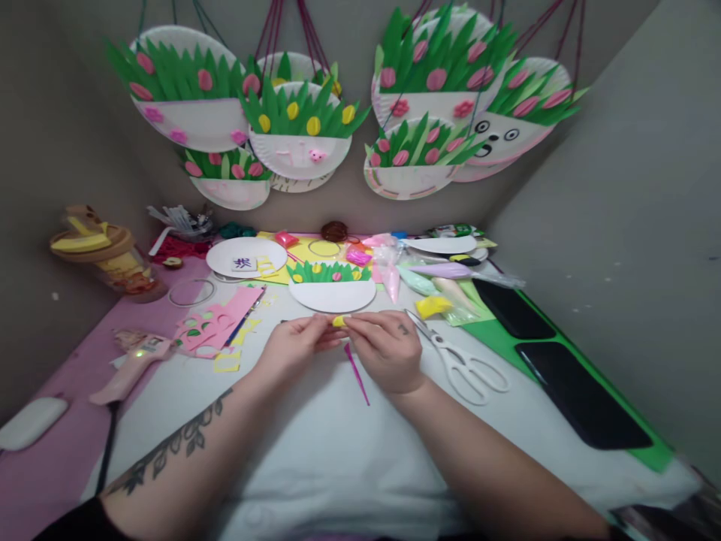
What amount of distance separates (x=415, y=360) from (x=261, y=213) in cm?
51.4

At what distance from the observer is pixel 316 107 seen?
36.8 cm

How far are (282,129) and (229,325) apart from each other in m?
0.440

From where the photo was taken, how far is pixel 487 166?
521mm

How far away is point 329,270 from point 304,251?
0.342 feet

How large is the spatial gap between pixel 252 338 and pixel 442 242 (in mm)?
495

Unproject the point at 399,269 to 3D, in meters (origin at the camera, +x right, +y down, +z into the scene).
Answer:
(0.080, -0.003, 0.532)

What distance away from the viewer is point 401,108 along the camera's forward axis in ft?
1.243

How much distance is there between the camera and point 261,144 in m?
0.381

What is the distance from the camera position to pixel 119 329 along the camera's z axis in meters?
0.310

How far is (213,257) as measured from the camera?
0.459 meters

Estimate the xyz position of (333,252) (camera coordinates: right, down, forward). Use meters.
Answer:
(-0.067, -0.057, 0.562)

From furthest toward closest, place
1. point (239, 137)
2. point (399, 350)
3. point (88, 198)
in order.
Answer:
point (88, 198)
point (239, 137)
point (399, 350)

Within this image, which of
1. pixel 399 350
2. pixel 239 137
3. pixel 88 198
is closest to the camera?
pixel 399 350

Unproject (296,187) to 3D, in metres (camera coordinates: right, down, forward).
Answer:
(-0.136, -0.233, 0.485)

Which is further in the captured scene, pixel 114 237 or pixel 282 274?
pixel 282 274

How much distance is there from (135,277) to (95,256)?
7.3 cm

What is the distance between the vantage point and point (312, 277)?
1.557 ft

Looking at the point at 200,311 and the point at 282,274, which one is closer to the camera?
the point at 200,311

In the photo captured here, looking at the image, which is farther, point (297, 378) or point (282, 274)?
point (282, 274)

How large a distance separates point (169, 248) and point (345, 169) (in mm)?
449

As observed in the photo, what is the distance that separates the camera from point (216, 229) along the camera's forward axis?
0.530 m

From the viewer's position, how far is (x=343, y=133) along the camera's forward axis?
40.5cm
